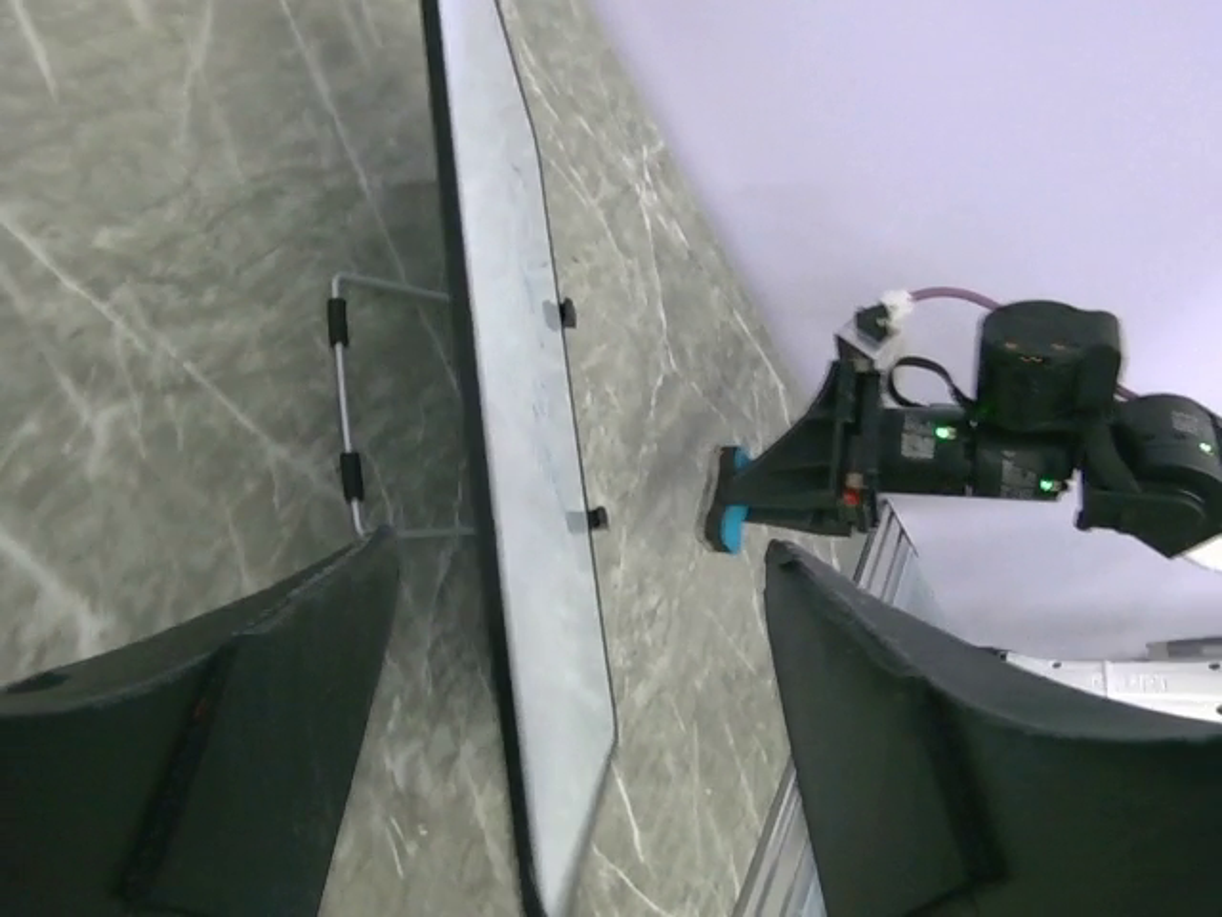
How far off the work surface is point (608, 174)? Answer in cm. about 0.0 cm
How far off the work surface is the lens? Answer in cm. about 36.9 cm
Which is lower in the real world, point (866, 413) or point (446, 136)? point (866, 413)
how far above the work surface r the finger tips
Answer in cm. about 26.3 cm
